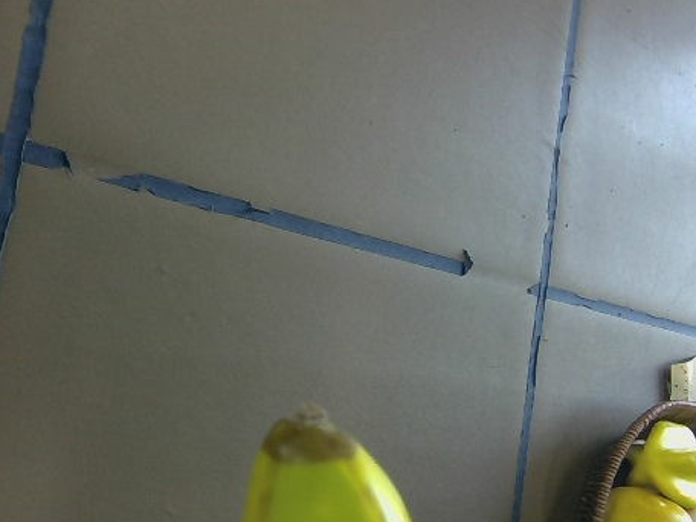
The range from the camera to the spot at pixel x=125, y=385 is 13.7 in.
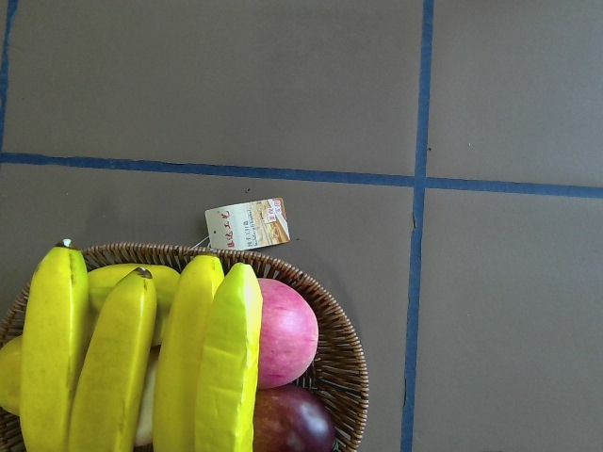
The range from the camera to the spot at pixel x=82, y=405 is 11.2 in.
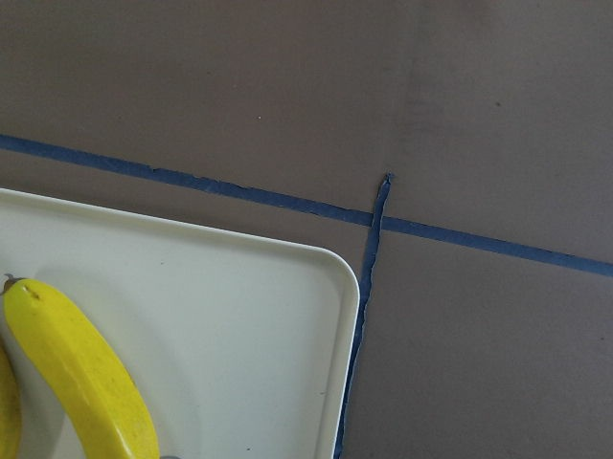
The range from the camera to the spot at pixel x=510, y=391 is 13.0 in.
